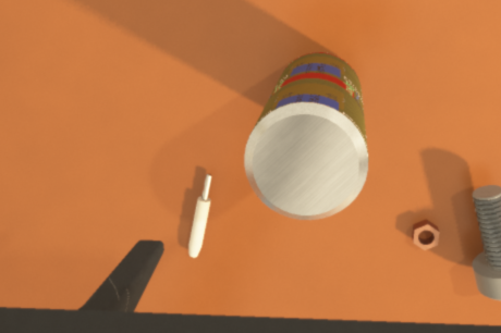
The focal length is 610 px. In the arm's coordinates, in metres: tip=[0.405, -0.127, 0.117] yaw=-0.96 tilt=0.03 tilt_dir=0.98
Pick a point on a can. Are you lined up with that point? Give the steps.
Can: pixel (309, 140)
Where the gripper would land: (338, 128)
Offset right in the picture ≈ -0.011 m
Offset up in the picture ≈ -0.006 m
Picture right, in the arm's axes = (cos(yaw), sin(yaw)) = (cos(-0.96), sin(-0.96)) = (0.574, -0.819)
Picture up, in the arm's axes = (-sin(yaw), cos(yaw)) = (0.819, 0.574)
Move = offset right × picture right + offset up × picture up = -0.011 × (0.574, -0.819) + (-0.006) × (0.819, 0.574) = (-0.011, 0.006) m
Goal = tip + move = (0.405, -0.127) + (-0.011, 0.006) = (0.394, -0.121) m
Length of the move = √((-0.011)² + 0.006²) = 0.013 m
Lined up (within 0.02 m)? 0.013 < 0.02, so yes
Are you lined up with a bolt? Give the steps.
Bolt: pixel (493, 243)
Where the gripper would land: (338, 128)
Offset right in the picture ≈ 0.097 m
Offset up in the picture ≈ -0.102 m
Picture right, in the arm's axes = (cos(yaw), sin(yaw)) = (cos(-0.96), sin(-0.96)) = (0.574, -0.819)
Picture up, in the arm's axes = (-sin(yaw), cos(yaw)) = (0.819, 0.574)
Move = offset right × picture right + offset up × picture up = 0.097 × (0.574, -0.819) + (-0.102) × (0.819, 0.574) = (-0.028, -0.138) m
Goal = tip + move = (0.405, -0.127) + (-0.028, -0.138) = (0.377, -0.265) m
Length of the move = √((-0.028)² + (-0.138)²) = 0.141 m
Lined up (within 0.02 m)? 0.141 ≥ 0.02, so no
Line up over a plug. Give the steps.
Plug: pixel (200, 219)
Where the gripper would land: (338, 128)
Offset right in the picture ≈ -0.088 m
Offset up in the picture ≈ -0.103 m
Picture right, in the arm's axes = (cos(yaw), sin(yaw)) = (cos(-0.96), sin(-0.96)) = (0.574, -0.819)
Picture up, in the arm's axes = (-sin(yaw), cos(yaw)) = (0.819, 0.574)
Move = offset right × picture right + offset up × picture up = -0.088 × (0.574, -0.819) + (-0.103) × (0.819, 0.574) = (-0.135, 0.013) m
Goal = tip + move = (0.405, -0.127) + (-0.135, 0.013) = (0.270, -0.114) m
Length of the move = √((-0.135)² + 0.013²) = 0.136 m
Lined up before moving (within 0.02 m)? 0.136 ≥ 0.02, so no
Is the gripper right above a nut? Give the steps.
Nut: pixel (426, 242)
Where the gripper would land: (338, 128)
Offset right in the picture ≈ 0.060 m
Offset up in the picture ≈ -0.115 m
Picture right, in the arm's axes = (cos(yaw), sin(yaw)) = (cos(-0.96), sin(-0.96)) = (0.574, -0.819)
Picture up, in the arm's axes = (-sin(yaw), cos(yaw)) = (0.819, 0.574)
Move = offset right × picture right + offset up × picture up = 0.060 × (0.574, -0.819) + (-0.115) × (0.819, 0.574) = (-0.060, -0.115) m
Goal = tip + move = (0.405, -0.127) + (-0.060, -0.115) = (0.345, -0.242) m
Length of the move = √((-0.060)² + (-0.115)²) = 0.130 m
Lined up (within 0.02 m)? 0.130 ≥ 0.02, so no
